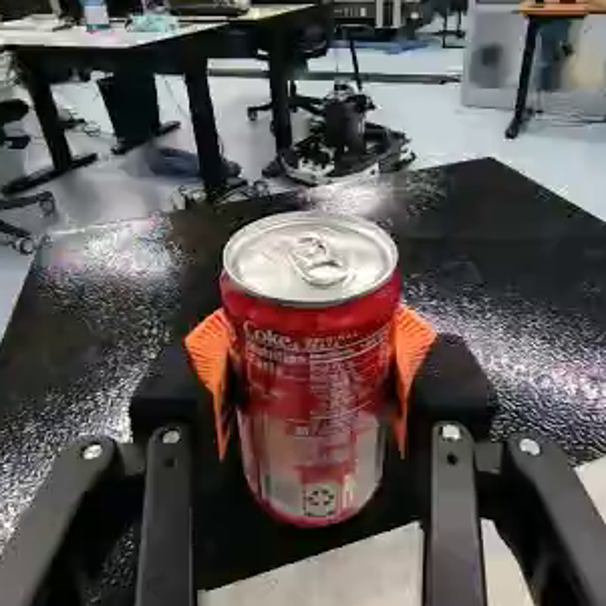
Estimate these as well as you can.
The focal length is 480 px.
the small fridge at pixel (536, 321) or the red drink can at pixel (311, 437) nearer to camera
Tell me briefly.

Looks like the red drink can.

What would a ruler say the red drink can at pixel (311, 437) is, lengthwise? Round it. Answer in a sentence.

It's about 11 centimeters long.

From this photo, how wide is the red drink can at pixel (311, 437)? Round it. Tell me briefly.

5 centimeters wide.

